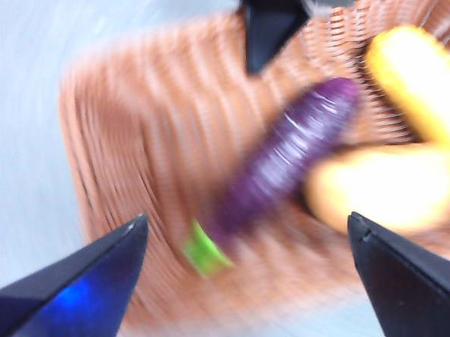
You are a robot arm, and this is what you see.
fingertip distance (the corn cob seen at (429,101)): 214 mm
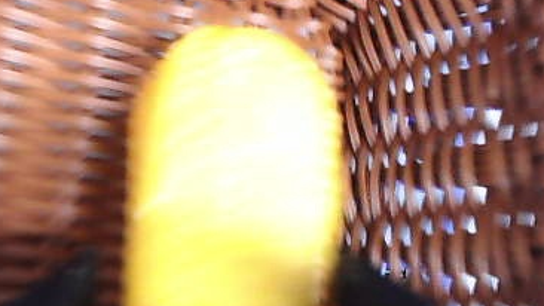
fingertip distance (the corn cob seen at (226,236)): 17 mm
